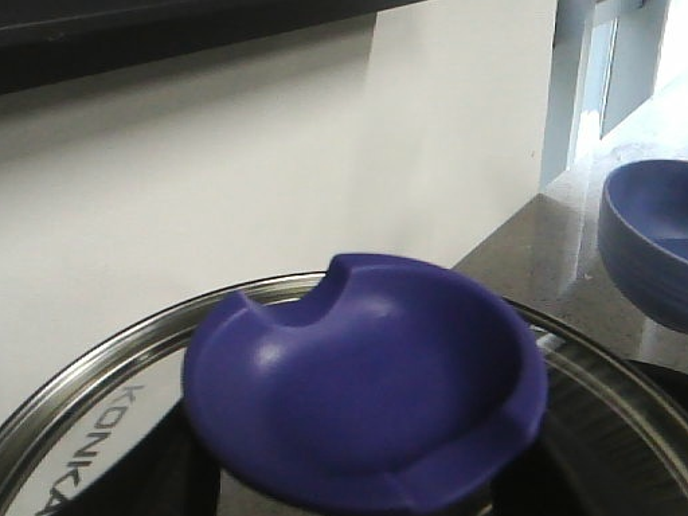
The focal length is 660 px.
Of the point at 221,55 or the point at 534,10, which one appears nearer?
the point at 221,55

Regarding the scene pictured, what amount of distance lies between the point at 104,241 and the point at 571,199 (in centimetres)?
67.3

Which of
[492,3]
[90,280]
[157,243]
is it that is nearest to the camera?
[90,280]

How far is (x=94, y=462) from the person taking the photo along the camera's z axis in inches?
3.35

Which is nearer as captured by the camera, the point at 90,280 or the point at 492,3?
the point at 90,280

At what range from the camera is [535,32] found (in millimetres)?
737

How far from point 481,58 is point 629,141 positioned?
1.686ft

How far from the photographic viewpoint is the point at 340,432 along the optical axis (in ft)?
0.370

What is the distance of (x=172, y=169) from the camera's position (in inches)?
14.66

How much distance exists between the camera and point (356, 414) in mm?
116

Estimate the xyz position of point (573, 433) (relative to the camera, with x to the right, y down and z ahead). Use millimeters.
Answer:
(36, 27, 103)

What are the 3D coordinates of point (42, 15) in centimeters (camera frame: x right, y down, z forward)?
(-10.2, -8.2, 22.9)

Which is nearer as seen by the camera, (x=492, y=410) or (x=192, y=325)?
(x=492, y=410)

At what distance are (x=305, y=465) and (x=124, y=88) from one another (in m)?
0.278

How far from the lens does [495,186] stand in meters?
0.763

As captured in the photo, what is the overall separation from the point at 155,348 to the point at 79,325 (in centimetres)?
17.7

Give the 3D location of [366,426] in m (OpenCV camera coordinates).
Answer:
(0.004, 0.029, 0.114)

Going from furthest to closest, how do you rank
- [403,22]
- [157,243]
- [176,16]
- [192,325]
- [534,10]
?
[534,10] > [403,22] > [157,243] > [176,16] > [192,325]

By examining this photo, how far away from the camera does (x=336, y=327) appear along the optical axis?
13.0 centimetres

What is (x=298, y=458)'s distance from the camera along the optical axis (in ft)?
0.346

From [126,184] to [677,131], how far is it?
1004 mm

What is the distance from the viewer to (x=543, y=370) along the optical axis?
0.370 ft

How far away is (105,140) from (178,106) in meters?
0.048
